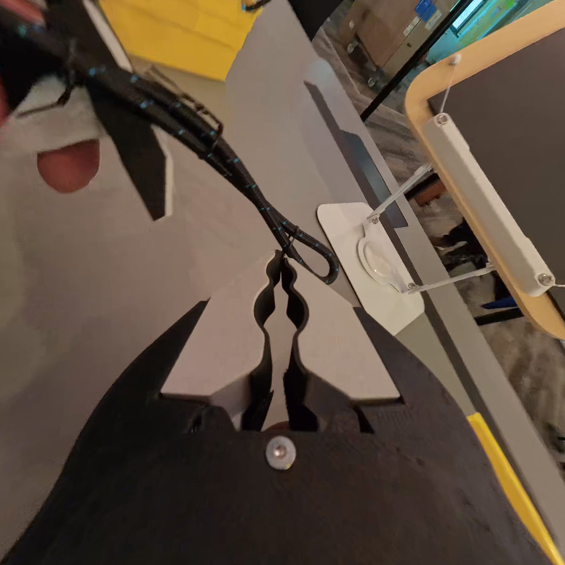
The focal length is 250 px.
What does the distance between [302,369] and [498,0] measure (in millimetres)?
6535

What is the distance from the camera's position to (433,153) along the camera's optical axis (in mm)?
285

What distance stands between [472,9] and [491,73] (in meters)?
6.09

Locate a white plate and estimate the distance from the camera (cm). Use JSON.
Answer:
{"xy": [346, 228], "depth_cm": 40.8}

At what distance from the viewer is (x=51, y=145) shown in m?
0.10

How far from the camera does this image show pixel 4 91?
93 mm

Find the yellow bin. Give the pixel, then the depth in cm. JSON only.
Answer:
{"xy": [181, 25], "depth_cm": 29.2}

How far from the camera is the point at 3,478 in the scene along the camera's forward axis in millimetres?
133

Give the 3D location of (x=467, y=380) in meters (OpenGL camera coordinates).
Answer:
(0.324, -0.172, -0.444)

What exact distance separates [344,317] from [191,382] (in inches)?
2.11

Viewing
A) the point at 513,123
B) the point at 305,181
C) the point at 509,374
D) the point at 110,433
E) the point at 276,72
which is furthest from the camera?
the point at 509,374

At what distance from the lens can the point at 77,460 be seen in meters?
0.05

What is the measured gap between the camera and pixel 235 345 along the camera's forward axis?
0.08 metres

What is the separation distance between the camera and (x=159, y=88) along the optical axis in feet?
0.29

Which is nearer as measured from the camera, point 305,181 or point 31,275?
point 31,275

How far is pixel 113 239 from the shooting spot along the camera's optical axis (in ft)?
0.69

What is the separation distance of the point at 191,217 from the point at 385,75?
417.2 cm

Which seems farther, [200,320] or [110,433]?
[200,320]

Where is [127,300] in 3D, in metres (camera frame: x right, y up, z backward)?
(-0.124, -0.014, -0.199)

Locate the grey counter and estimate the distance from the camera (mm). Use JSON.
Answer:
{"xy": [78, 305], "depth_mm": 180}
